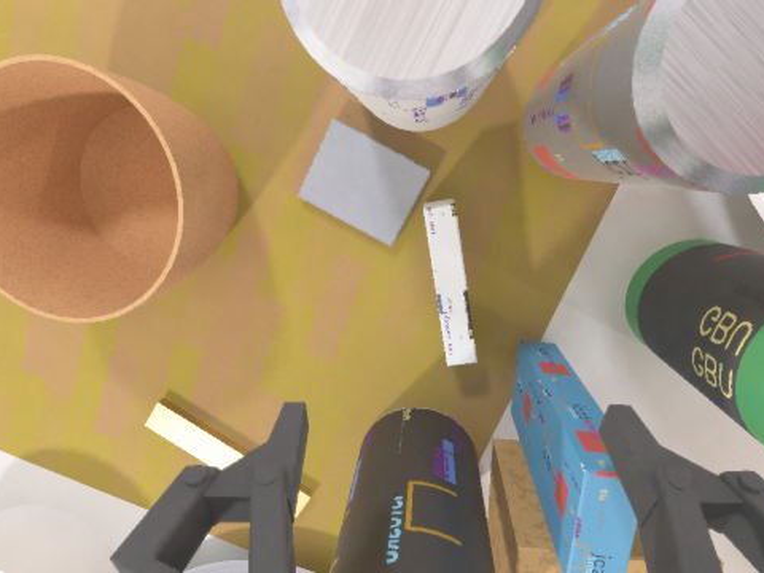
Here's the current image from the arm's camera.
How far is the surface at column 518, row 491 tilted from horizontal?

About 90°.

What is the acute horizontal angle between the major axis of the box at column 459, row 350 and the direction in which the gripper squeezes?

About 80°.

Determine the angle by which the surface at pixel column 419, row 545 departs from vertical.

About 0°.

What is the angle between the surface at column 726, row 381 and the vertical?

About 0°.

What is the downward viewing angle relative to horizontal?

About 75°.

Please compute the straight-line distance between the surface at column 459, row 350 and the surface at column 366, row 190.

About 89 mm.

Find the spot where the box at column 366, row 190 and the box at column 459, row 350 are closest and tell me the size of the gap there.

About 4 mm.

